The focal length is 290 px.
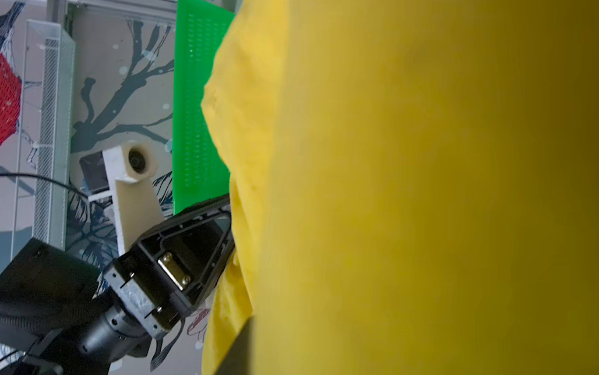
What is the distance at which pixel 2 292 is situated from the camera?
0.793 feet

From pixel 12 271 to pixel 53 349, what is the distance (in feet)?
0.236

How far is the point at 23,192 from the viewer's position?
2.083ft

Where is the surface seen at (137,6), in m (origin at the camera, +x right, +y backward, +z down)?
(-0.366, -0.654, -0.385)

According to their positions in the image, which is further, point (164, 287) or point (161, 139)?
point (161, 139)

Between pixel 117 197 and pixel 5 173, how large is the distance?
58.8 centimetres

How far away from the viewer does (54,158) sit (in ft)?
1.997

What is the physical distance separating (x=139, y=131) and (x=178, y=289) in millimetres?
577

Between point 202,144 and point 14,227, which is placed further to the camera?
point 14,227

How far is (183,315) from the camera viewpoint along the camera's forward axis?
0.233m

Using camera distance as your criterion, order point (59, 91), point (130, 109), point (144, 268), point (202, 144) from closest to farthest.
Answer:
point (144, 268), point (202, 144), point (59, 91), point (130, 109)

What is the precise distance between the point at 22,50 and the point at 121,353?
67.1 cm

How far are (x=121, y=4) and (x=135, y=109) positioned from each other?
8.55 inches

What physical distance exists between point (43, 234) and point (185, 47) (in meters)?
0.473

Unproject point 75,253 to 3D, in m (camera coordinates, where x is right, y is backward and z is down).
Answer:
(-0.477, -0.667, 0.129)

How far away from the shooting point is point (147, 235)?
229 mm

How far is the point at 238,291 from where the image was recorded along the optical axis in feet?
0.631

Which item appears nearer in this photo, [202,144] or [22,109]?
[202,144]

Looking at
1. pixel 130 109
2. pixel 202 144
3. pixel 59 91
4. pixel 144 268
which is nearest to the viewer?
pixel 144 268

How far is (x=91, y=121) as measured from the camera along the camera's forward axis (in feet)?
2.174

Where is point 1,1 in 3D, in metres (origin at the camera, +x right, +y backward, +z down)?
(-0.609, -0.605, -0.359)

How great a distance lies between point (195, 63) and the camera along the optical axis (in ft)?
1.440

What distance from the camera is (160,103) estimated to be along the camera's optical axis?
2.304 ft
